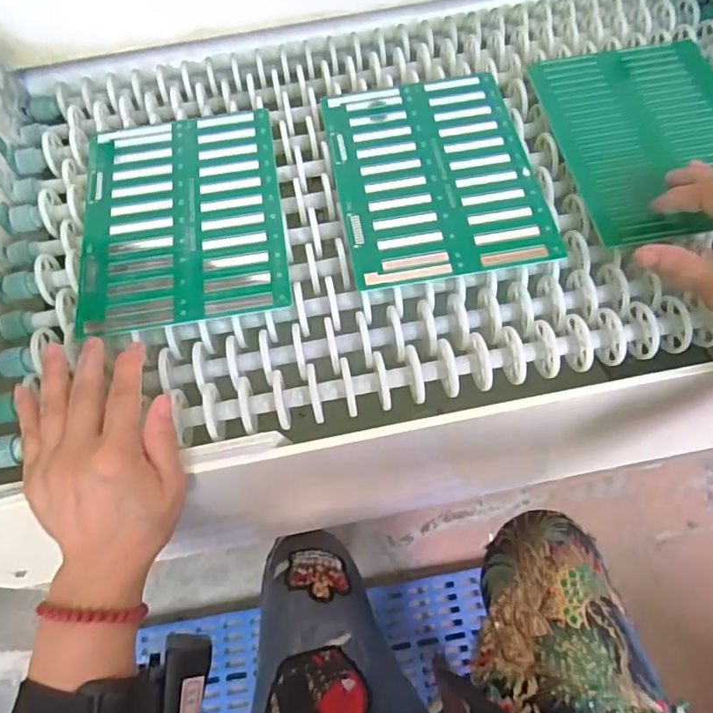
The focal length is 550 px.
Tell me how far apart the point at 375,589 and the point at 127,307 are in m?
0.97

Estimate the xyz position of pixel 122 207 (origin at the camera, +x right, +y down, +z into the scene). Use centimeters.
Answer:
(-19.0, -12.1, 44.7)

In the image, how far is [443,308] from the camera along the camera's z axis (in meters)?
0.42

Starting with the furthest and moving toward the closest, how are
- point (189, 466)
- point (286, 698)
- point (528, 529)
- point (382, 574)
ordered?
point (382, 574)
point (528, 529)
point (286, 698)
point (189, 466)

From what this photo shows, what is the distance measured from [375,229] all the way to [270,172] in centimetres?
10.7

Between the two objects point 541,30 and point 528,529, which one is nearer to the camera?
point 541,30

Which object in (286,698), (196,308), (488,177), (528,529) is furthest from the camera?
(528,529)

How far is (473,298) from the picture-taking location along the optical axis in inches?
16.85

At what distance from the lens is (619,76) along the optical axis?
489mm

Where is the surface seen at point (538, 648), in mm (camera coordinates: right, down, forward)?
(171, 275, 520)

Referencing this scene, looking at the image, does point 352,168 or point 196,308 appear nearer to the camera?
point 196,308

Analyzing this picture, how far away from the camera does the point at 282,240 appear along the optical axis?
0.43 m

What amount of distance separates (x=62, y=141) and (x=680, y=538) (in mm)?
1372

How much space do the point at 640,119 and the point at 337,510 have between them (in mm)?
534

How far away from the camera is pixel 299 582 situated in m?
0.63

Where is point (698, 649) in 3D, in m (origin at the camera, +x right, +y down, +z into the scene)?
(0.721, 0.617, 1.164)

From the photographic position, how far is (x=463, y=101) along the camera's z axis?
1.587ft

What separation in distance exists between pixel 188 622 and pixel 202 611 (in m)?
0.04

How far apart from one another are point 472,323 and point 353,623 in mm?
369

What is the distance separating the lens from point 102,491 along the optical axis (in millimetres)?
321

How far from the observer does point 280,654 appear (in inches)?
21.85

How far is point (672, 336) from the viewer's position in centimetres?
40.9

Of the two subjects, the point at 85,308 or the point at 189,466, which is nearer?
the point at 189,466
